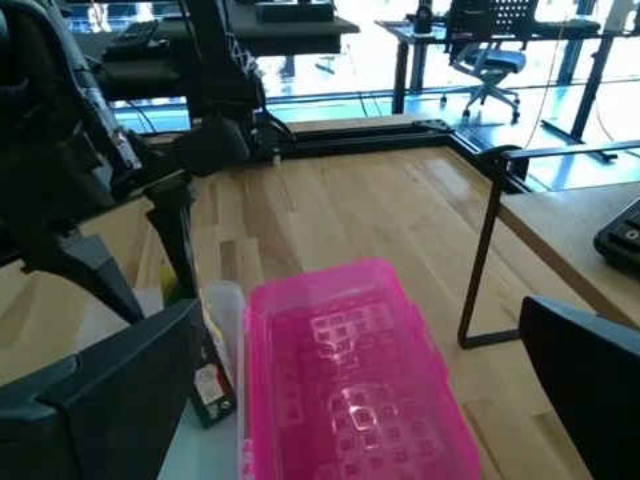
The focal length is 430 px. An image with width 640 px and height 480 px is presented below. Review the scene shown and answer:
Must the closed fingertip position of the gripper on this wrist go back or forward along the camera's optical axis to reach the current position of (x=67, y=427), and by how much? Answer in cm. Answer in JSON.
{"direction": "back", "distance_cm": 5.0}

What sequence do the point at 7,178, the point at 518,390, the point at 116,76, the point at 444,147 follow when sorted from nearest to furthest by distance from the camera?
the point at 7,178
the point at 116,76
the point at 518,390
the point at 444,147

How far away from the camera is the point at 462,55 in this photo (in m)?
3.303

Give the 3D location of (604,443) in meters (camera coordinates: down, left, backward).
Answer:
(0.038, -0.053, -0.078)

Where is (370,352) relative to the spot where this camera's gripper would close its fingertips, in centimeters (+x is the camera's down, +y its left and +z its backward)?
(7.7, -3.0, -25.9)

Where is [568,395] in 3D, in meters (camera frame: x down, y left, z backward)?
(0.032, -0.051, -0.088)

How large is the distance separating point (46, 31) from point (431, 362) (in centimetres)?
31.1

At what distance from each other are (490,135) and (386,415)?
131.87 inches

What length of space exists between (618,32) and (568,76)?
926mm

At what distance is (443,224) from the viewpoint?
0.548 metres

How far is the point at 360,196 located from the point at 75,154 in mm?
435

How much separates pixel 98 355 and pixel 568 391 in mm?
91

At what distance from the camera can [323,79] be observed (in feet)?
11.442

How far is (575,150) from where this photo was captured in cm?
29.0

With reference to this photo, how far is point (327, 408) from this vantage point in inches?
12.73

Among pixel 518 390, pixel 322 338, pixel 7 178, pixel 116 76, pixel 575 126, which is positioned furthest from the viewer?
pixel 575 126

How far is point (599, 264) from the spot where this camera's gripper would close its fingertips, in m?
0.190

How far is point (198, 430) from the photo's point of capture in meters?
0.300

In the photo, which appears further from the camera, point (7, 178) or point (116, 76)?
point (116, 76)

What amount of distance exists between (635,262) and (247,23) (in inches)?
39.42

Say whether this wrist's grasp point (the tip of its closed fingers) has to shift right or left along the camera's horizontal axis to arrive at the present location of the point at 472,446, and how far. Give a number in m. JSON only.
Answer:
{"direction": "right", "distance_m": 0.091}

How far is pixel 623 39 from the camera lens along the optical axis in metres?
2.610

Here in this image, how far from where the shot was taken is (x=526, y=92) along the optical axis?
3.503m

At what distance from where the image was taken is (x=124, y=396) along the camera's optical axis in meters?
0.073

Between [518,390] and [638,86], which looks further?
[638,86]

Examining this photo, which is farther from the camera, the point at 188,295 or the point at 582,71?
the point at 582,71

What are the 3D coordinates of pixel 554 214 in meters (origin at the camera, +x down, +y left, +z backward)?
(-0.017, -0.153, -0.280)
